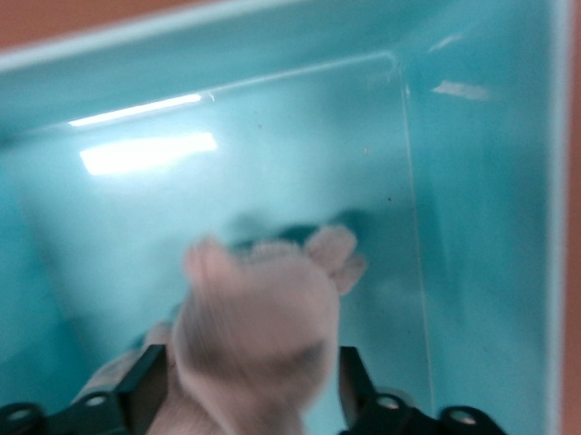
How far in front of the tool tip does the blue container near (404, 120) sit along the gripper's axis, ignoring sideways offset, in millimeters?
46 millimeters
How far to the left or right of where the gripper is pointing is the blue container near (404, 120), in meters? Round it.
0.08 meters right
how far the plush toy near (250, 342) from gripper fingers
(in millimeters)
22 millimeters
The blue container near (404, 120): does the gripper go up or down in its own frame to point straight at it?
up
